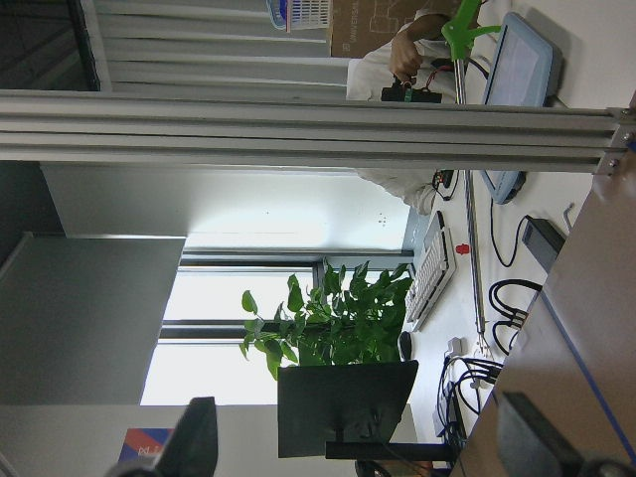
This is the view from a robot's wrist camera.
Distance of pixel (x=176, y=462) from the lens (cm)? 11.0cm
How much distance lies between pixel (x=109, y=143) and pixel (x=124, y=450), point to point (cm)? 259.5cm
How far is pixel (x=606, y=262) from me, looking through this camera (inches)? 20.0in
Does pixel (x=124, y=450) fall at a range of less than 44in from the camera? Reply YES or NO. NO
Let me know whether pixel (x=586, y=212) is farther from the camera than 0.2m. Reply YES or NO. YES
